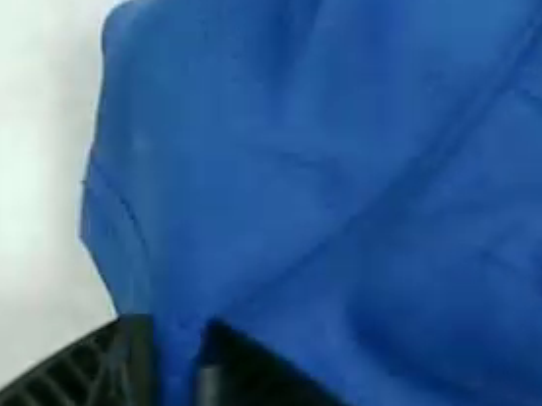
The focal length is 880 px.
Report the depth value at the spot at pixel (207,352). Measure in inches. about 5.2 inches
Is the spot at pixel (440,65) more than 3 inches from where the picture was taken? yep
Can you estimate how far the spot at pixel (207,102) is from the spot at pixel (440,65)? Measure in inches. about 1.5 inches
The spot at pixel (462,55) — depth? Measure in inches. about 5.7 inches
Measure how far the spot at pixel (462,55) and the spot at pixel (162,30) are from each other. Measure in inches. about 1.9 inches
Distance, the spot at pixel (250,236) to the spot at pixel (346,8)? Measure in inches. about 1.6 inches
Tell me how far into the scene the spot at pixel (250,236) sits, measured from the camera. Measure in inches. about 5.9 inches
